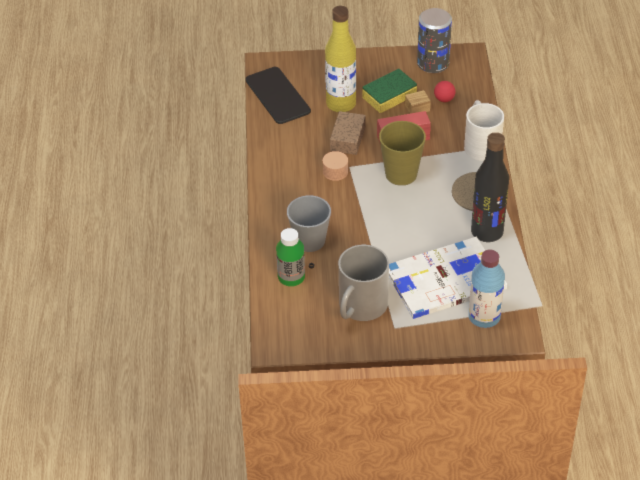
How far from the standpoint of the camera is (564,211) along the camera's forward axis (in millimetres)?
3763

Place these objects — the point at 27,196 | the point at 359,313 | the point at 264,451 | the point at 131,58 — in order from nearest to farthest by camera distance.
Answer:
the point at 264,451 → the point at 359,313 → the point at 27,196 → the point at 131,58

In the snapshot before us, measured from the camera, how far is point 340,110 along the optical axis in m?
2.940

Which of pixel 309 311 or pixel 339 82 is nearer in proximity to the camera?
pixel 309 311

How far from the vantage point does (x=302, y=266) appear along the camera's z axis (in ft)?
8.562

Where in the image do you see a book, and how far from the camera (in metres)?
(437, 277), 2.620 metres

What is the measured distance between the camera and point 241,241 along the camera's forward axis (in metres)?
3.711

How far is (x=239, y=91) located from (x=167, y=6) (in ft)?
1.460

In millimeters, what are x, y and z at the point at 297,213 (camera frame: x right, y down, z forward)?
(-41, -48, 2688)

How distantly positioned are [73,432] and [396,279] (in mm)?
1048

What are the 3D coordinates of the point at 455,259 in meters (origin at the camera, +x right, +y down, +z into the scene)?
(0.243, 0.035, 2.648)

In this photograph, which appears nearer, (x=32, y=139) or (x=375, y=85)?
(x=375, y=85)

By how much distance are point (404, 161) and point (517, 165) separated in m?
1.200

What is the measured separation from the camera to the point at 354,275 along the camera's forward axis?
2605mm

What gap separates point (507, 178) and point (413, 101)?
389mm

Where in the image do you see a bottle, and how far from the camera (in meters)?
(490,192), 2.599 meters

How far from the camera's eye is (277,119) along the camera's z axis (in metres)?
2.920

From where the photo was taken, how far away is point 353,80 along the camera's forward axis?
2899mm

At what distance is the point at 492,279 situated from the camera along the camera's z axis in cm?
247.3
